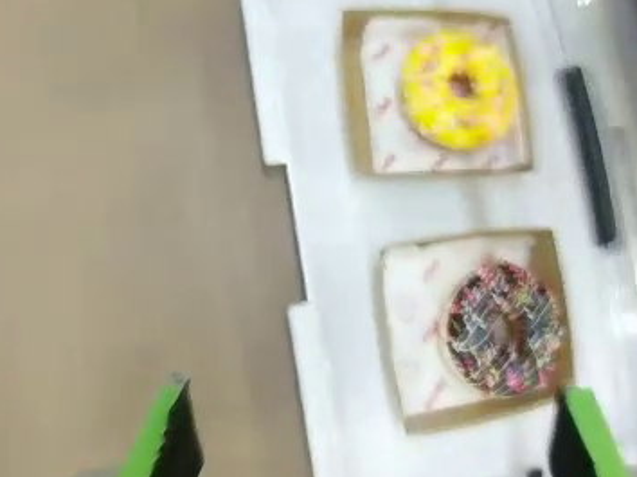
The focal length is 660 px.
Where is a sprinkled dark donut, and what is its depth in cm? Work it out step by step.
Pixel: (506, 333)
Opposite edges: (490, 392), (519, 266)
Span in the image = √((519 − 490)² + (392 − 266)²) = 129 px
Actual span ≈ 9.4 cm
Distance from the camera = focal length × actual span ÷ span in the image = 660 × 9.4 ÷ 129 = 48.1 cm
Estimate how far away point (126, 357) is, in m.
0.430
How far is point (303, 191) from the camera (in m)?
0.459
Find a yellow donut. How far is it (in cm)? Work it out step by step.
Pixel: (457, 80)
Opposite edges: (459, 31), (459, 150)
Span in the image = 150 − 31 = 119 px
Actual span ≈ 9.3 cm
Distance from the camera = focal length × actual span ÷ span in the image = 660 × 9.3 ÷ 119 = 51.6 cm
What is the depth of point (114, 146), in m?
0.444
